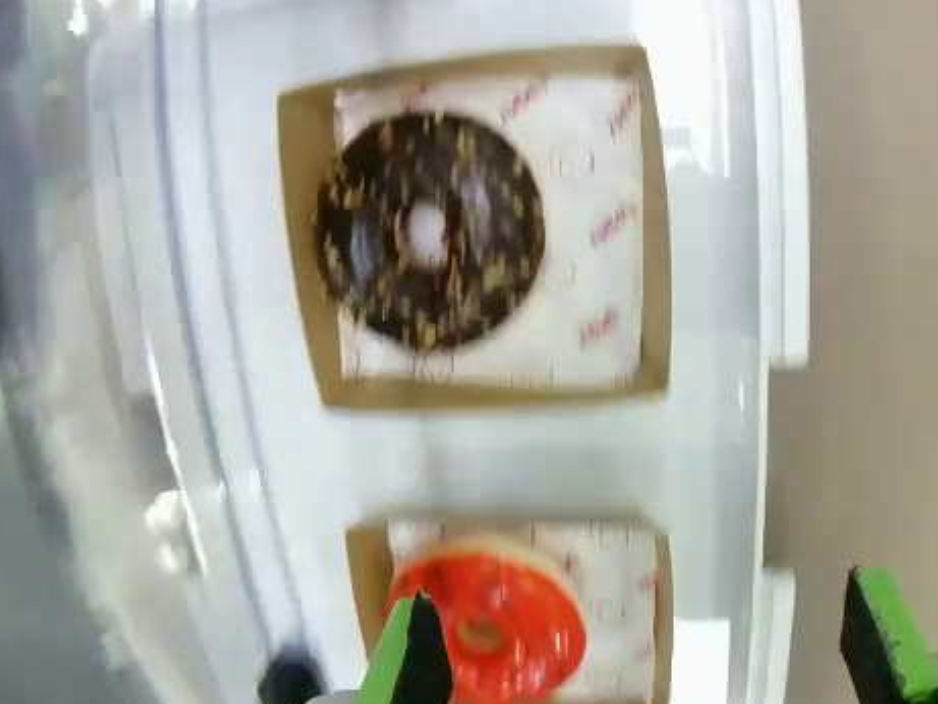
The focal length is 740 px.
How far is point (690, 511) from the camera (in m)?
0.325
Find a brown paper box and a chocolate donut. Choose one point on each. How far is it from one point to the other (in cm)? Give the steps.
Brown paper box: at (308, 149), depth ≈ 26.9 cm
Chocolate donut: at (440, 159), depth ≈ 26.2 cm
Difference across the image ≈ 5.6 cm
Depth difference = 26.9 - 26.2 = 0.7 cm
Total distance = √(difference across the image² + depth difference²) = √(5.6² + 0.7²) = 5.6 cm
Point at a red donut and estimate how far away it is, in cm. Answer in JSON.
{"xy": [507, 607], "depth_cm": 31.6}
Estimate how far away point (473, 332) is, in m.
0.283
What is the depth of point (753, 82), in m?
0.256
